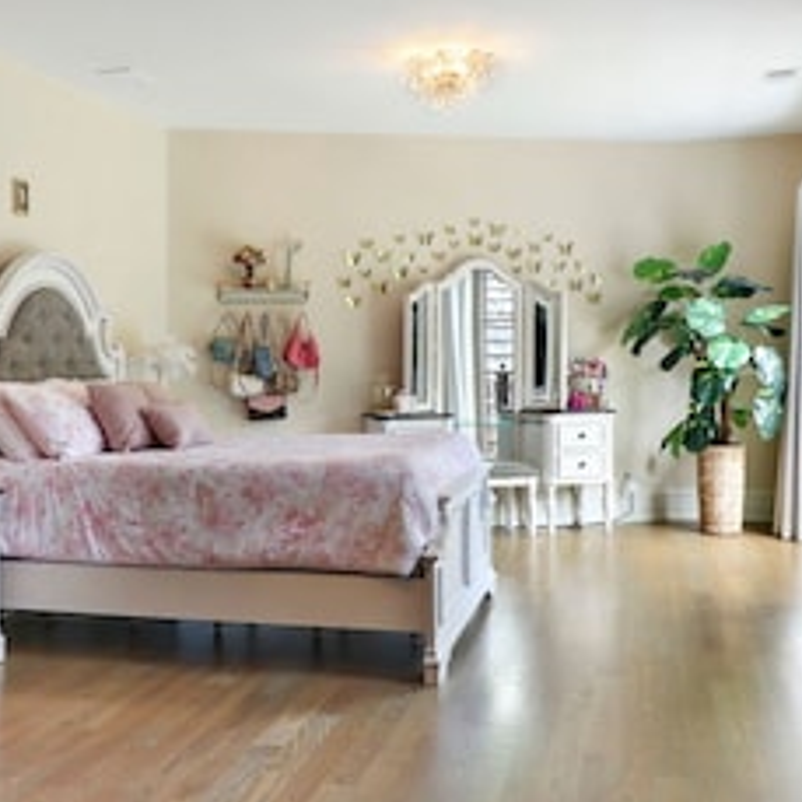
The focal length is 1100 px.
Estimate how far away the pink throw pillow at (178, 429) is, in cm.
530.5
